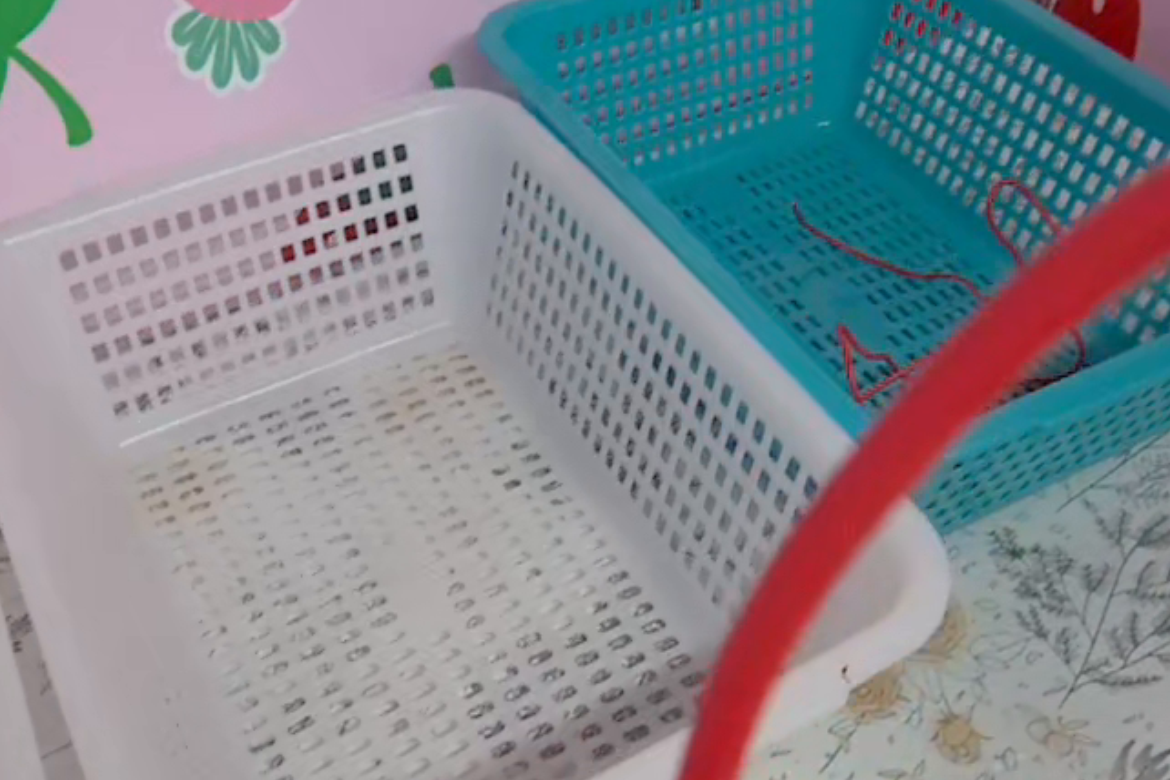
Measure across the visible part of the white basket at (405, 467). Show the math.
Real size ~ 26.4 cm
Opposite edges: (44, 643), (800, 392)
Apparent size = sqrt((800 - 44)**2 + (643 - 392)**2) = 797 px
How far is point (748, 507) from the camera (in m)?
0.463
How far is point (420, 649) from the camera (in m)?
0.493
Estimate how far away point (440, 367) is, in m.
0.601
